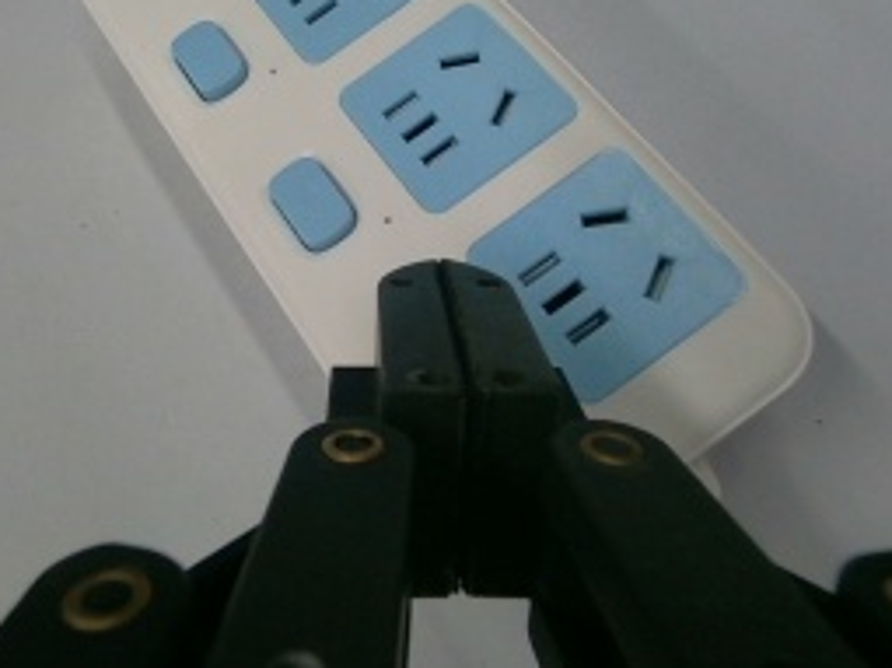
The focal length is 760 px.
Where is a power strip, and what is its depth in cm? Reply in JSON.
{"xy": [393, 134], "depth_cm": 14.4}
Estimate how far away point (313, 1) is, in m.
0.159
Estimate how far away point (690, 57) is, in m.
0.168
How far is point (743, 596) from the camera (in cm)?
5.0
